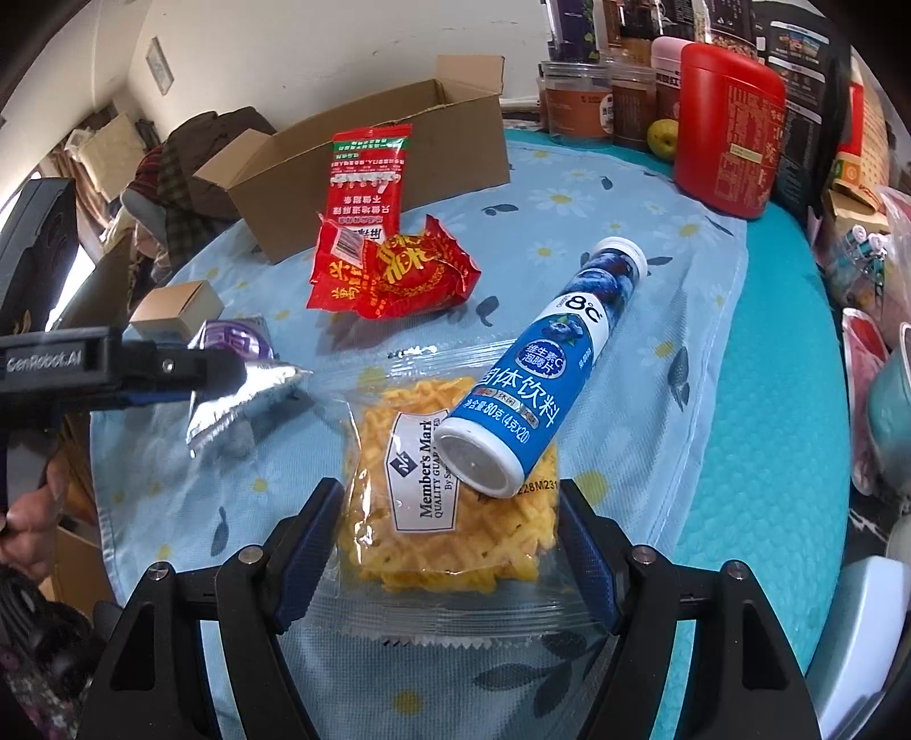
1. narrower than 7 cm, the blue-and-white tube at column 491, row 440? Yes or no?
yes
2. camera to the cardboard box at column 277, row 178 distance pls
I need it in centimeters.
It's about 20.9 cm away.
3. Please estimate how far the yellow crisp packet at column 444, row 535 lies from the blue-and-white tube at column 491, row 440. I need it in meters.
Best guess: 0.029 m.
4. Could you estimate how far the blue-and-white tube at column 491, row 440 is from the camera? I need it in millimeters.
That's 88 mm.
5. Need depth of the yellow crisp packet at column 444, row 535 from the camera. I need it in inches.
The yellow crisp packet at column 444, row 535 sits about 3.5 in away.
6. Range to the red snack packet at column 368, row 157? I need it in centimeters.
19.8 cm or so.
